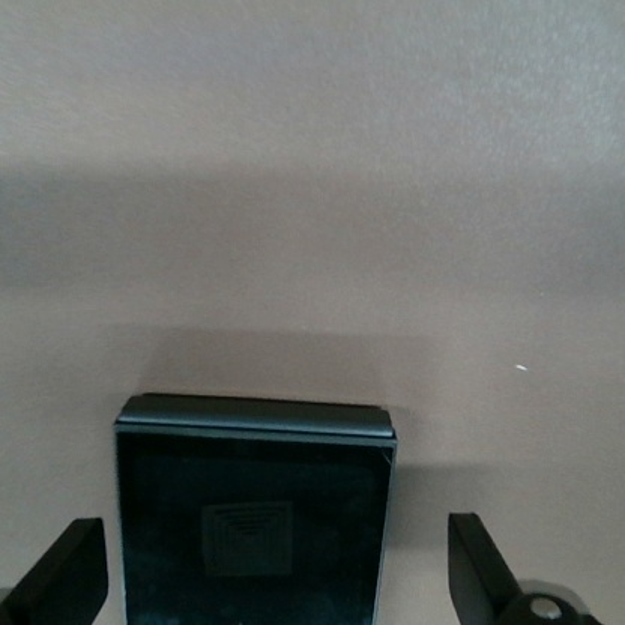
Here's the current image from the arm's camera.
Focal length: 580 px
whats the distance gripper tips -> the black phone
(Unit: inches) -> 0.6 inches
